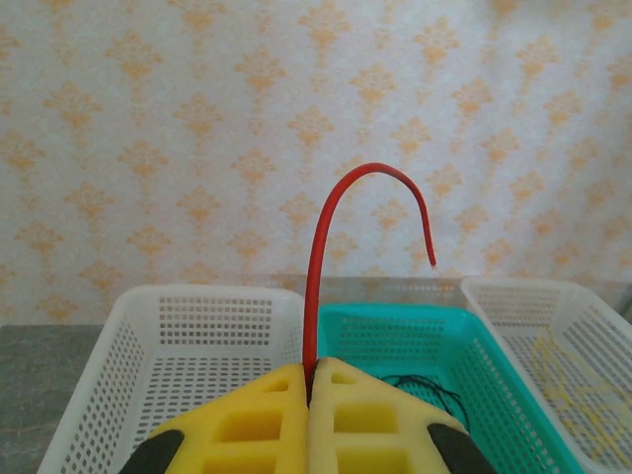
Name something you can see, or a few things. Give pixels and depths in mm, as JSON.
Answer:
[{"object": "teal basket", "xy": [394, 314], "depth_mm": 590}, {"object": "white basket", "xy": [197, 296], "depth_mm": 566}]

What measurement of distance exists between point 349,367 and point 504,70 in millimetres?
550

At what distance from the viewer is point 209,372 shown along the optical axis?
0.563m

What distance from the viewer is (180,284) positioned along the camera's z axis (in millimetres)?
568

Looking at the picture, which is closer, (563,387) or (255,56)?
(255,56)

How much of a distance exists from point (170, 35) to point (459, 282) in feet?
1.939

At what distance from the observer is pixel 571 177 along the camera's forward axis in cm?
61.5

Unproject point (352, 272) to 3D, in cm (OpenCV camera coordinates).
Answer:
(6.8, 5.7, 65.0)

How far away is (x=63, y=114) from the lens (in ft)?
1.501

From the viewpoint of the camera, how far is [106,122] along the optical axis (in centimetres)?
47.0

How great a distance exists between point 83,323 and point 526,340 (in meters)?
0.775

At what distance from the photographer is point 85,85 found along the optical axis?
1.461 ft

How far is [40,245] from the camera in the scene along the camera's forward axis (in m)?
0.539

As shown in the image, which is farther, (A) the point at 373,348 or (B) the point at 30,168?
(A) the point at 373,348

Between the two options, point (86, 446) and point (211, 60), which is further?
point (211, 60)

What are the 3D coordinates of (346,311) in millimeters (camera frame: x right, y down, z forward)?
(52, 109, 576)

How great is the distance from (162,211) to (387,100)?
13.45 inches

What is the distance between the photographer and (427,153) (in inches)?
21.92
